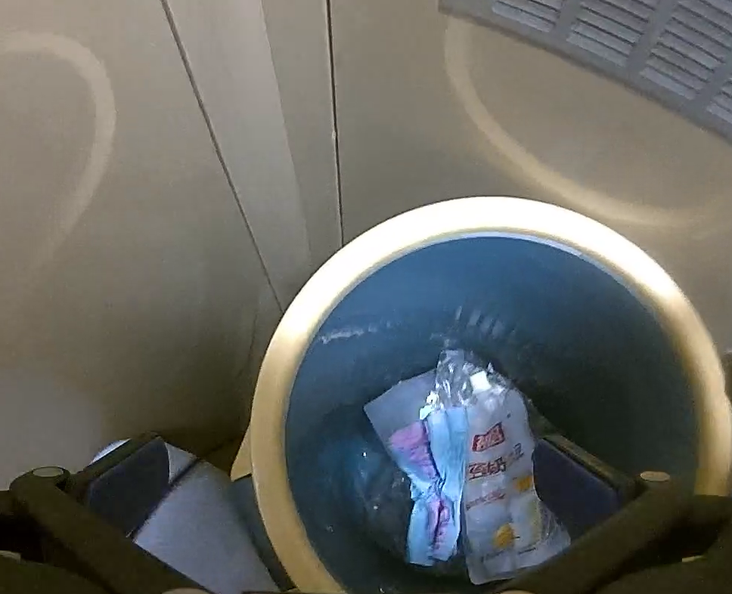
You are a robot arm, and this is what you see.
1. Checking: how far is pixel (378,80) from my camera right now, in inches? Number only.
12.9
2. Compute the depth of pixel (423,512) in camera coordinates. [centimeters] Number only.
47.7
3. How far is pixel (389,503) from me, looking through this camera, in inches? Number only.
19.3
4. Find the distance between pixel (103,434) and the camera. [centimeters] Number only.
33.7
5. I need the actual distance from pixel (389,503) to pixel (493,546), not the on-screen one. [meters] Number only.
0.103
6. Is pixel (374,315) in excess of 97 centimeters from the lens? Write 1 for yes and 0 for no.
0
